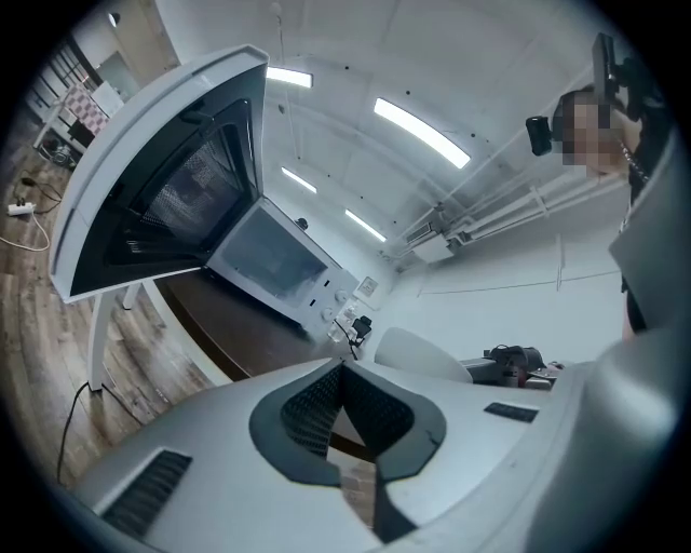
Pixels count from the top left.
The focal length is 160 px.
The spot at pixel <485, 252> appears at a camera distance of 2.11 m.
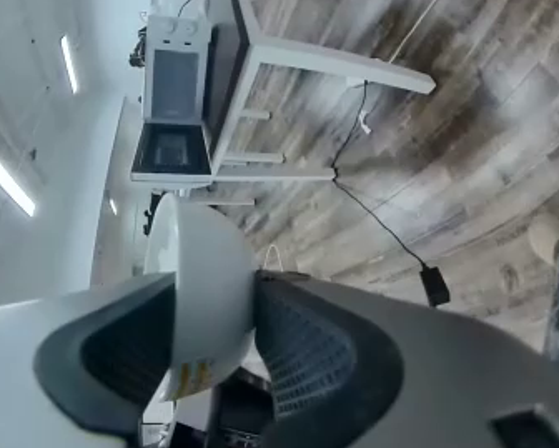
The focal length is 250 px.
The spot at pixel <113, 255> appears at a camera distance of 4.14 m.
